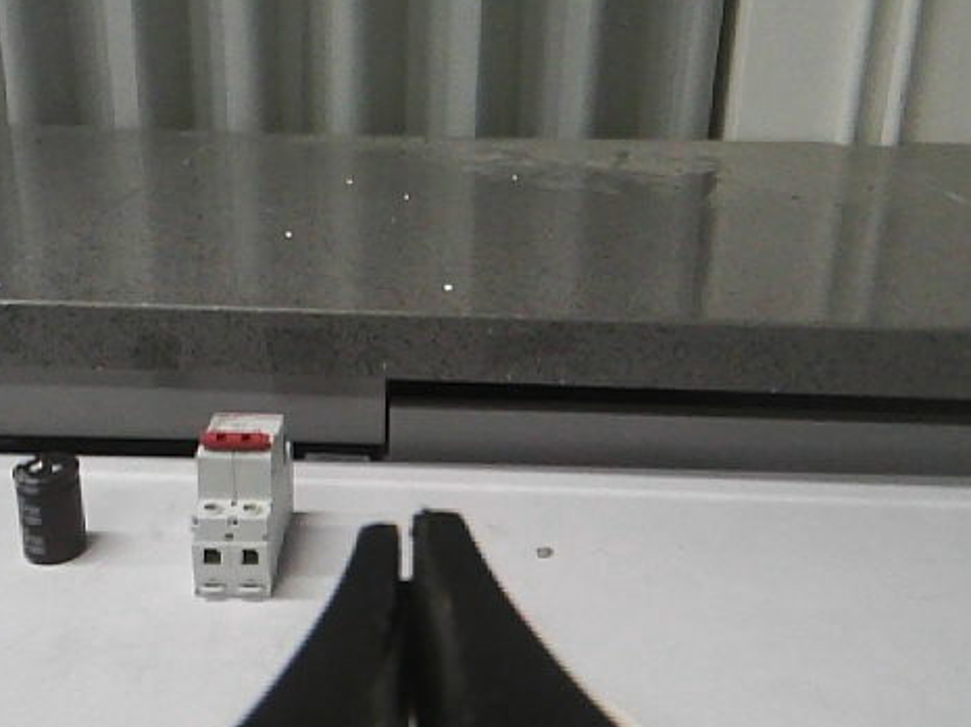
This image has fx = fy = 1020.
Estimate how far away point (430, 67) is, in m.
1.126
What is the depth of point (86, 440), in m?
0.604
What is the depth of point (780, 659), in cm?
43.6
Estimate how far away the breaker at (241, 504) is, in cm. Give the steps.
Physical size ≈ 8.5 cm
Endpoints: (241, 413), (241, 596)
Size in pixels = 596 − 413 = 183 px
Depth = focal length × physical size ÷ size in pixels = 1020 × 8.5 ÷ 183 = 47.4 cm
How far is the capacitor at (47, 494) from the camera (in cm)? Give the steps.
Physical size ≈ 5.3 cm
Endpoints: (43, 452), (56, 562)
Size in pixels = √((56 − 43)² + (562 − 452)²) = 111 px
Depth = focal length × physical size ÷ size in pixels = 1020 × 5.3 ÷ 111 = 48.7 cm
